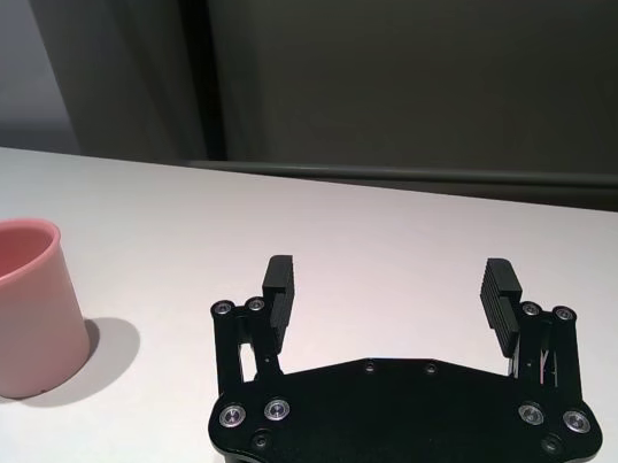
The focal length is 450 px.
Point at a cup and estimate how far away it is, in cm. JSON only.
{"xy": [26, 306], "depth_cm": 22.8}
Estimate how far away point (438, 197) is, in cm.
45.5
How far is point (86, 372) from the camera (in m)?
0.269
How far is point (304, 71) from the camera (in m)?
0.891
